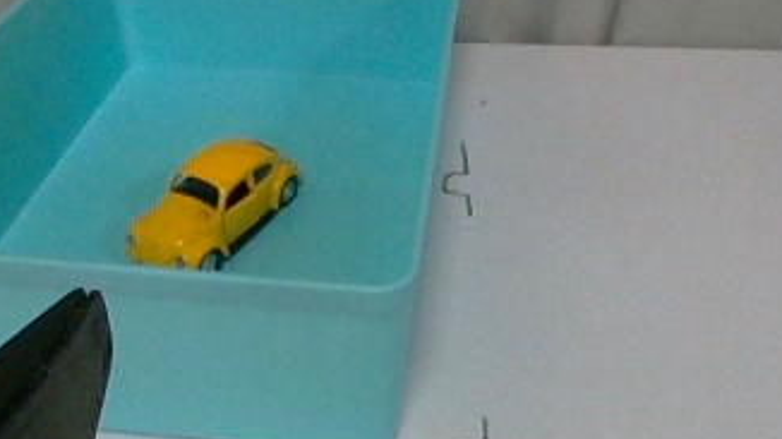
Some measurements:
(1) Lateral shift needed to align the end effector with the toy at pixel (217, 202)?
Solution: 90 mm left
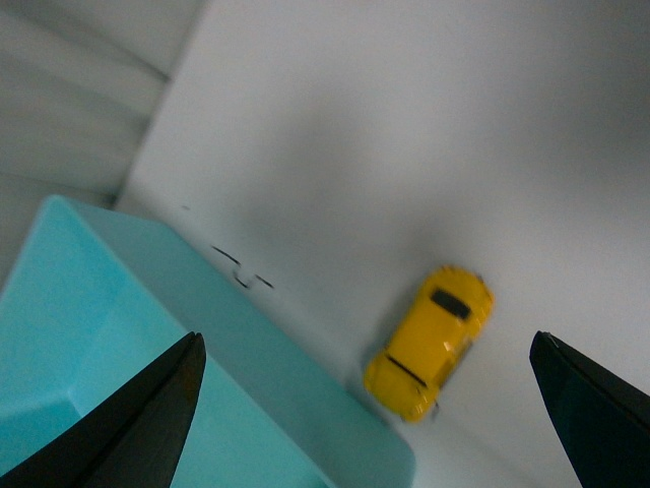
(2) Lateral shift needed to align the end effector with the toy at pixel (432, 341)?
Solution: 55 mm right
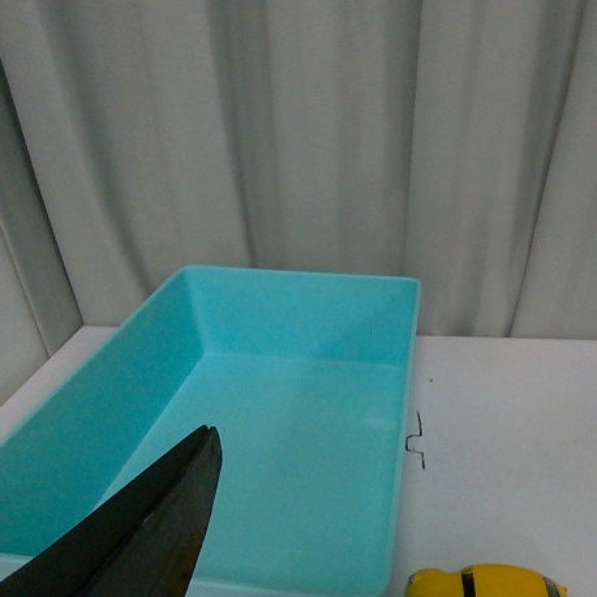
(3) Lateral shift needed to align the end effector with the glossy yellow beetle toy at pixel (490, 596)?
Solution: 58 mm right
